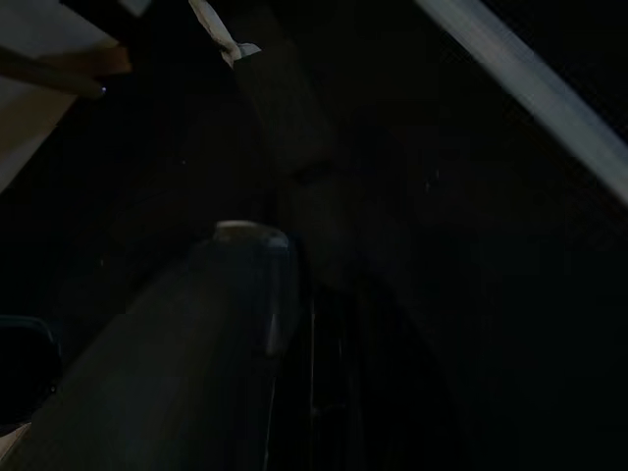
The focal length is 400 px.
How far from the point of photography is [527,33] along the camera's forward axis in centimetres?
51.5

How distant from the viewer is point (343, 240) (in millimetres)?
106

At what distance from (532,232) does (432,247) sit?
0.132 m

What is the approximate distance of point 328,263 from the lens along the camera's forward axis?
10.3cm

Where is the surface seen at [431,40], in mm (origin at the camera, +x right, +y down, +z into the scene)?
(158, -257, 538)

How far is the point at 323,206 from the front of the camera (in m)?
0.110

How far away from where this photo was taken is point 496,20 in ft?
1.708

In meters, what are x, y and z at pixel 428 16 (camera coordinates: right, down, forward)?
(0.154, -0.289, 0.536)

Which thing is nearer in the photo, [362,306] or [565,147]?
[362,306]

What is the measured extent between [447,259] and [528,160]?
168 mm

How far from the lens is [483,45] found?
0.526 metres

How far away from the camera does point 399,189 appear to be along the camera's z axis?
1.821 ft

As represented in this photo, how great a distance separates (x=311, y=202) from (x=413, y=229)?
46.4 centimetres

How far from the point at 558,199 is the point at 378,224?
23.8cm

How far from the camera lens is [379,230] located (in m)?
0.561

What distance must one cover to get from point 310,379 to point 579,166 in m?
0.572

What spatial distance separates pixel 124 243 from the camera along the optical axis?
604 millimetres

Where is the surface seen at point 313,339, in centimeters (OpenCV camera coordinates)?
(0.0, 2.2, 7.9)

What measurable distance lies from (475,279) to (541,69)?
0.942ft
